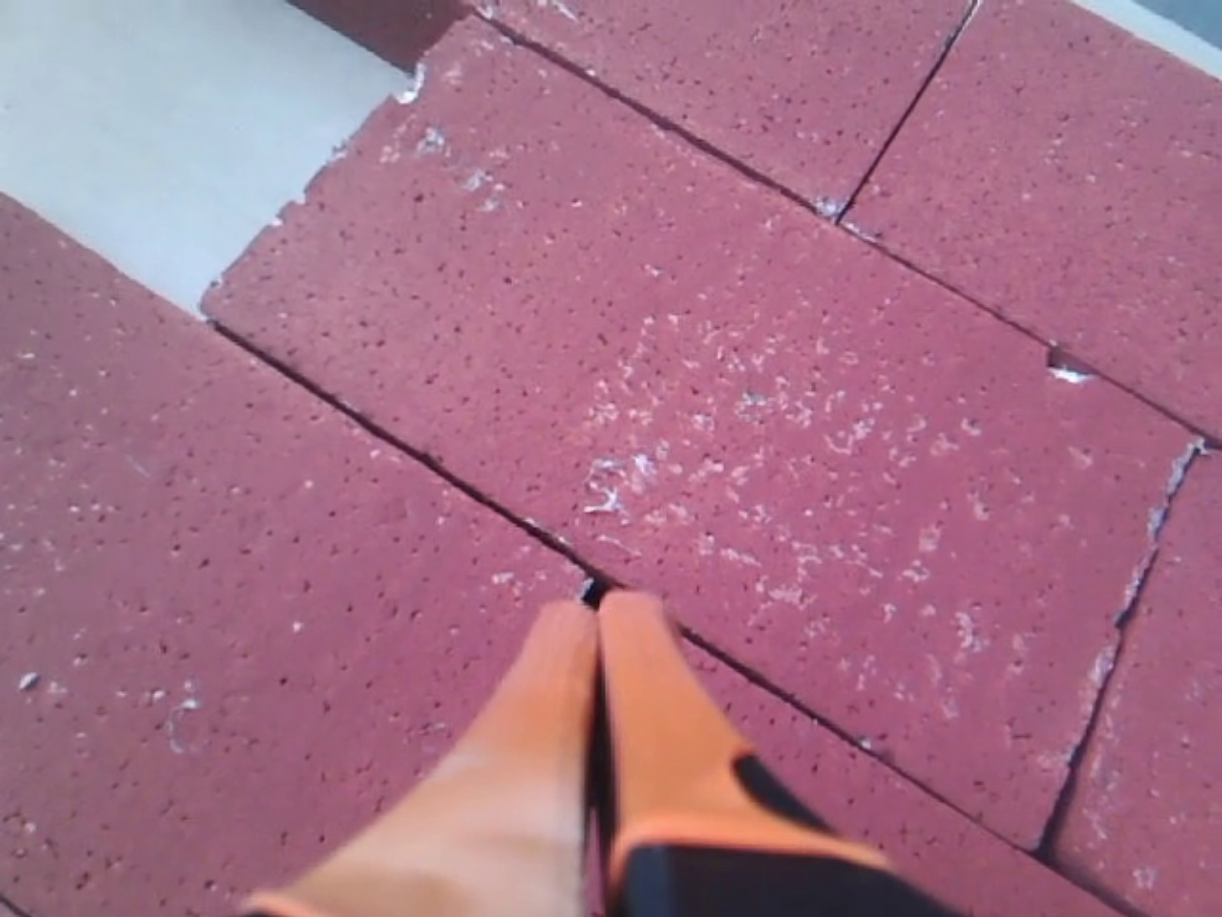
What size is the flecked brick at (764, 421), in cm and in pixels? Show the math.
Actual span: about 23.3 cm
Endpoints: (348, 153), (1114, 646)
Apparent span = sqrt((1114 - 348)^2 + (646 - 153)^2) = 911 px
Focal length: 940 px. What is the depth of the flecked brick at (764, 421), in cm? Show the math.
Depth = focal length * actual span / apparent span = 940 * 23.3 / 911 = 24.0 cm
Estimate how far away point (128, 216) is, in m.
0.298
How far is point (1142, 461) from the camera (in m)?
0.245
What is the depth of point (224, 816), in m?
0.200
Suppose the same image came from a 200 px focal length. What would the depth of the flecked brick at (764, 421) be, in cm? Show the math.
Depth = focal length * actual span / apparent span = 200 * 23.3 / 911 = 5.1 cm
